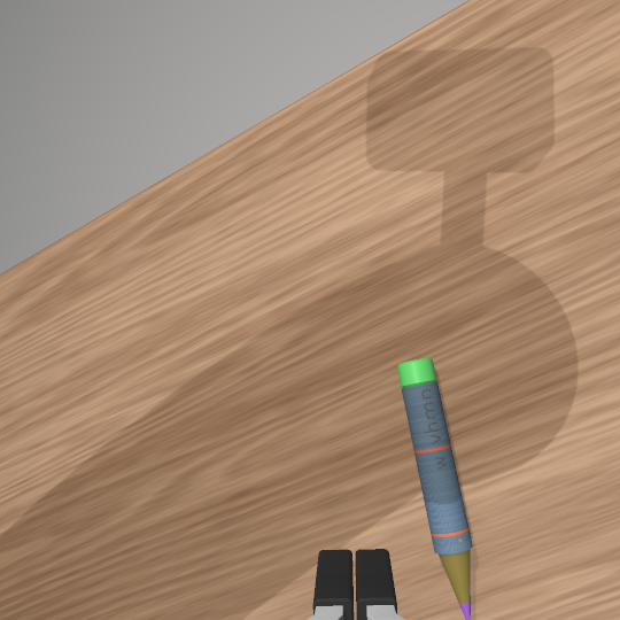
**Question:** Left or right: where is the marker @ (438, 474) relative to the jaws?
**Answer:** right

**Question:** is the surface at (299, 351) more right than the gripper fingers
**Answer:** no

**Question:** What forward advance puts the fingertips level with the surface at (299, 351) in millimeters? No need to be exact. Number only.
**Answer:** 150

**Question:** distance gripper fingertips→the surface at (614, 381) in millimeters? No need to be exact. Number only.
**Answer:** 163

